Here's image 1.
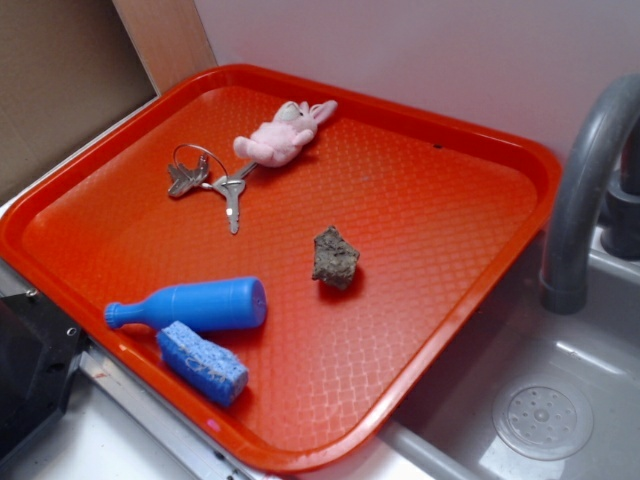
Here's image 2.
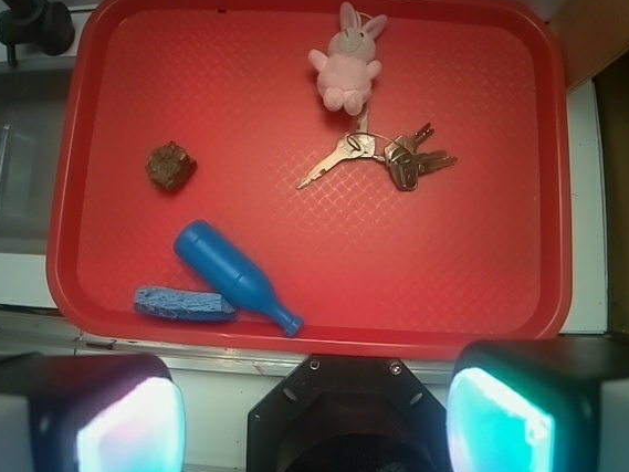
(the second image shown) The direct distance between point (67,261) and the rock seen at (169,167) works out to 0.119m.
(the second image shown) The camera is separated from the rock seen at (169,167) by 0.277m.
